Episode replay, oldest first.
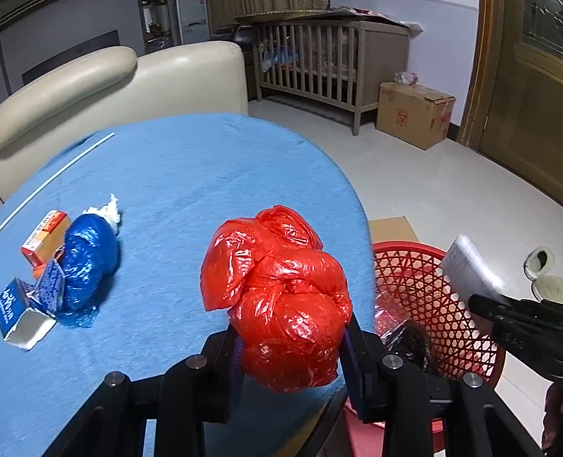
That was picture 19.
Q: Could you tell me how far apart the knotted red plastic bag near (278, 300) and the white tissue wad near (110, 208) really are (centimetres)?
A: 32.4 cm
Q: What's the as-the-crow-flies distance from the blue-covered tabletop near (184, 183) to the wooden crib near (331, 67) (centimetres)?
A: 184.1 cm
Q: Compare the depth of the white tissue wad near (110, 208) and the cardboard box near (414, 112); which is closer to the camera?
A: the white tissue wad
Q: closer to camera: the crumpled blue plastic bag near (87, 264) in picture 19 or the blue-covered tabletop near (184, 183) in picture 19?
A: the crumpled blue plastic bag
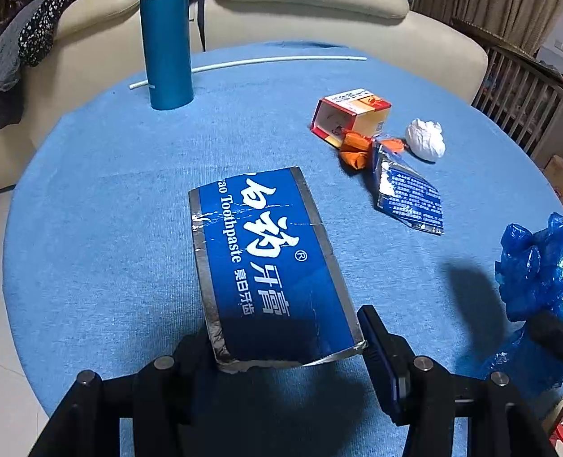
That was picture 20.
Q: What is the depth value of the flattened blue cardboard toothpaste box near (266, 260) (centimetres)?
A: 10.4 cm
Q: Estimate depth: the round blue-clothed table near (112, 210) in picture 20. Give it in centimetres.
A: 21.1 cm
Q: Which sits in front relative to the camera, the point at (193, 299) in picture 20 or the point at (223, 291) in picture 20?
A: the point at (223, 291) in picture 20
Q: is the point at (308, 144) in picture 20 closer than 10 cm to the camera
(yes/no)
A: no
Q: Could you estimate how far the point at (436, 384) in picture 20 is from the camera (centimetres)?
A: 6.1 cm
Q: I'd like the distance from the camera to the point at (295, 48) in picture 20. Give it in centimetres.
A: 57.8 cm
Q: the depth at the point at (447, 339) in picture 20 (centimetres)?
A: 15.7 cm
